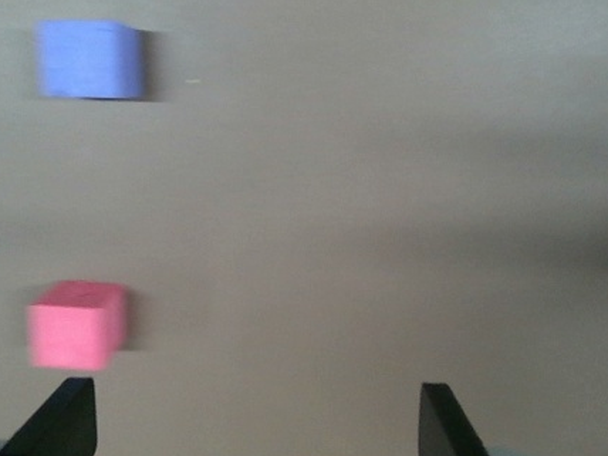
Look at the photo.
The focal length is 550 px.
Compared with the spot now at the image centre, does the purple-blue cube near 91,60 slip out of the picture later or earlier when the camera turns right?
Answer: Earlier
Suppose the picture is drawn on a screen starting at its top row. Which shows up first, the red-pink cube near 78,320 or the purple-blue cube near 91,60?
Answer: The purple-blue cube
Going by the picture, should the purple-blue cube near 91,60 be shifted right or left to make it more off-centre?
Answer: Left
